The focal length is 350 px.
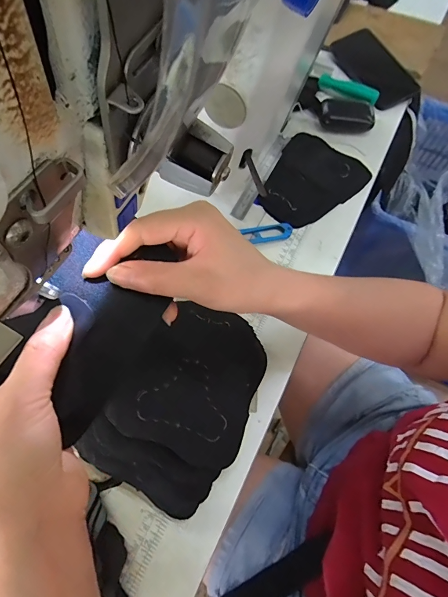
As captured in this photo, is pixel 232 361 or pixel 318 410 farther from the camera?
pixel 318 410

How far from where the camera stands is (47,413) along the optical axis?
0.186m

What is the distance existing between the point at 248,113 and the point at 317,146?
0.237 m

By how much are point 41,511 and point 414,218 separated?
781 mm

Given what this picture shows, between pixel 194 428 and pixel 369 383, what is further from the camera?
pixel 369 383

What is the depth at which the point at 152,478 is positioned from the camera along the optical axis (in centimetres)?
32.3

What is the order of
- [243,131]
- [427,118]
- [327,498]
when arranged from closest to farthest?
[243,131]
[327,498]
[427,118]

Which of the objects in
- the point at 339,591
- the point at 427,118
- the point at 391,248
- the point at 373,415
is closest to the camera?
the point at 339,591

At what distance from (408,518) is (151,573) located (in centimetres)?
22.7

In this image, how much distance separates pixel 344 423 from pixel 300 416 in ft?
0.227

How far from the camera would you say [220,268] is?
8.86 inches

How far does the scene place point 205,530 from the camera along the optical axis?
342 mm

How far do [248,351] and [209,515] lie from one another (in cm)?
15.9

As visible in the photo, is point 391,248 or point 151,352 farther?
point 391,248

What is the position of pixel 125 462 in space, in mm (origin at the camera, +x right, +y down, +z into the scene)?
(-91, 149, 323)

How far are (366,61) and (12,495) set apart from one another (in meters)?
0.834

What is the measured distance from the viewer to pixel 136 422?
0.312 metres

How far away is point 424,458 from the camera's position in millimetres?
259

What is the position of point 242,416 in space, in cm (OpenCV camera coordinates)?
(1.7, 11.0, 33.6)

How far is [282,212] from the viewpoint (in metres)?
0.482

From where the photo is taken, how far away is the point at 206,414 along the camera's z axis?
322 mm

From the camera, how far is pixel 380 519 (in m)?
0.288

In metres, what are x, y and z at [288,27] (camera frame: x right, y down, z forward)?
(0.052, -0.218, 0.276)
